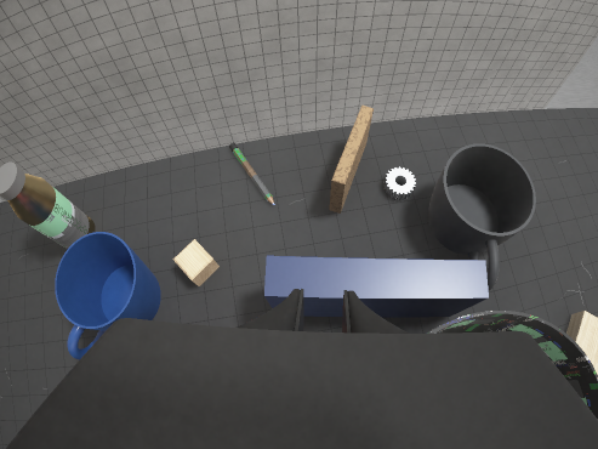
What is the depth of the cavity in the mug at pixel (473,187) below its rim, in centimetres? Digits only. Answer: 7.0
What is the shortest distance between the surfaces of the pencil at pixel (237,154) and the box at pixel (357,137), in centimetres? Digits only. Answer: 5.5
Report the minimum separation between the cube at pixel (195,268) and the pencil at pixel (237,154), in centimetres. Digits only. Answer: 8.0
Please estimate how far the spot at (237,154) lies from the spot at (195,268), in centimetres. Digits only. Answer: 13.6
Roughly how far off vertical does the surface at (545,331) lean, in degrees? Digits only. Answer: 2
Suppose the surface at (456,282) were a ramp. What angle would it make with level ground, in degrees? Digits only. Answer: 0
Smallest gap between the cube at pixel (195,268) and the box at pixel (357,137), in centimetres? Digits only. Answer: 12.3
